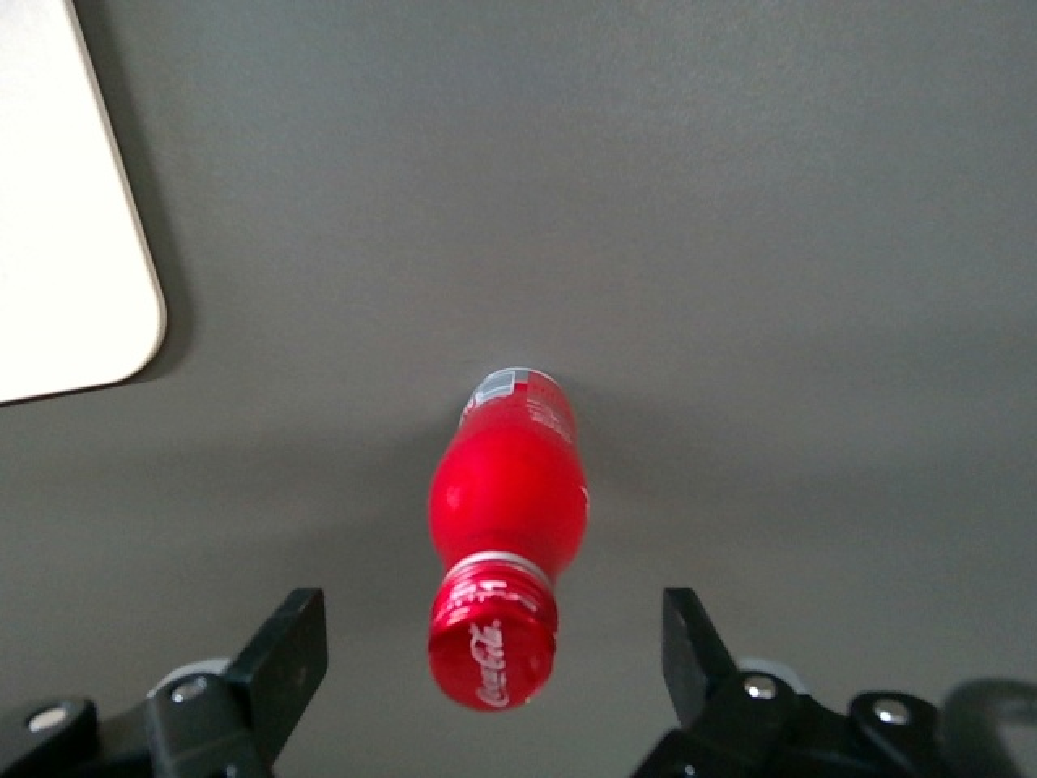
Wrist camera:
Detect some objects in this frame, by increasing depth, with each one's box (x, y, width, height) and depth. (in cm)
red coca-cola bottle: [428, 368, 160, 344]; 16.6 cm
white rectangular board: [0, 0, 165, 402]; 28.3 cm

